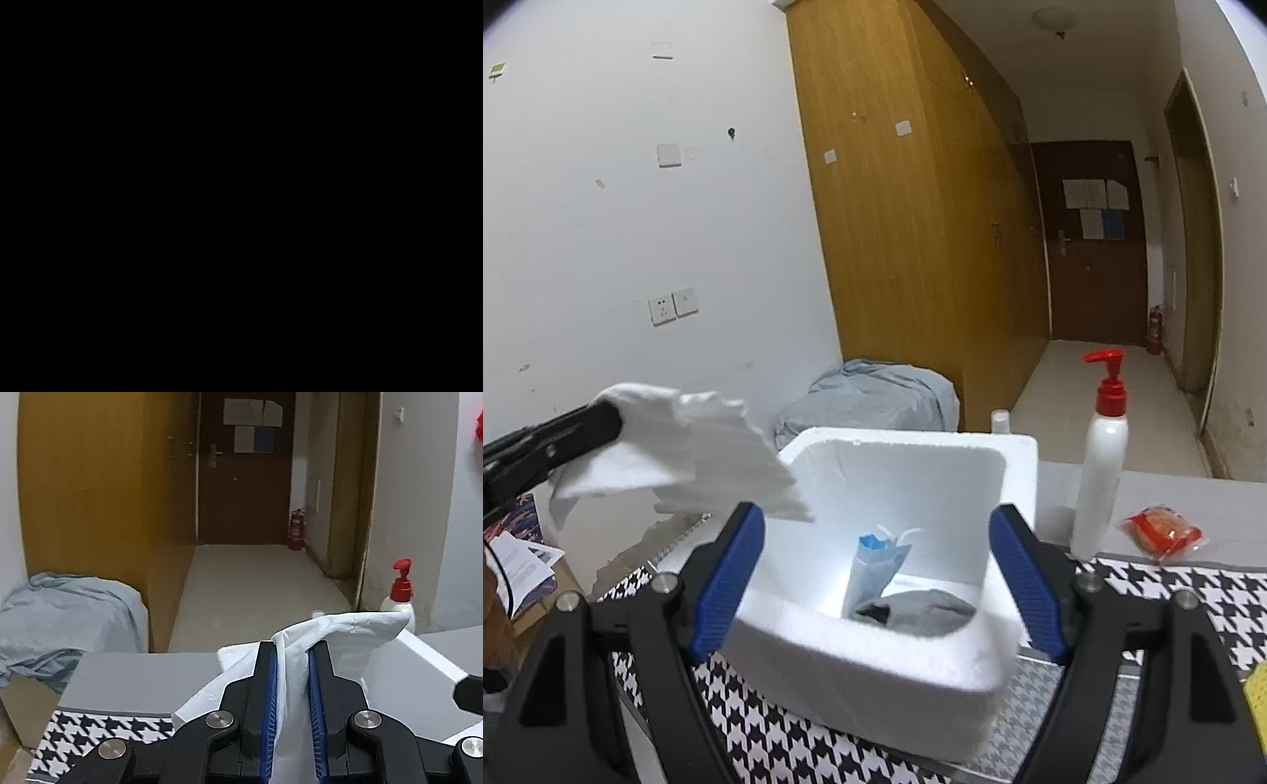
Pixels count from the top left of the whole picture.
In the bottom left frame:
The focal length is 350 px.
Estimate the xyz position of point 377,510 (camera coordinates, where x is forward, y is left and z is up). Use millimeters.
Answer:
(2014, -830, 472)

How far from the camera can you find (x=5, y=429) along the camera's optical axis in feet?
3.482

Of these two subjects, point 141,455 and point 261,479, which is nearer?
point 141,455

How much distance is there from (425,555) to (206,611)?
1.496 m

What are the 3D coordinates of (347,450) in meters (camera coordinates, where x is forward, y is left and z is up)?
(2.587, -0.841, 1.109)

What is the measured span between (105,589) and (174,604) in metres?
0.947

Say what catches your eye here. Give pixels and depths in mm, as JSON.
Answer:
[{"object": "white tissue", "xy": [289, 733], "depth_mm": 108}, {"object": "blue-covered box", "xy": [60, 620], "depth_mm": 1124}]

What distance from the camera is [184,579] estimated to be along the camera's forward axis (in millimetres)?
2858

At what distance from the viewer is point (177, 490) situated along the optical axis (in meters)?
2.286

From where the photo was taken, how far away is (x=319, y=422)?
10.116ft

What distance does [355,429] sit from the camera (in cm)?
249.6

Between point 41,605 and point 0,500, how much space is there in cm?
45.2

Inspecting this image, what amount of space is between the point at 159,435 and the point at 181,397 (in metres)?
0.765

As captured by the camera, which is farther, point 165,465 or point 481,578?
point 165,465

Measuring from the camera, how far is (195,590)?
276.5 cm

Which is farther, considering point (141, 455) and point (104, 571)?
point (104, 571)

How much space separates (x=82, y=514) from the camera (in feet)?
4.318

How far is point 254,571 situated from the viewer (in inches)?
125.02
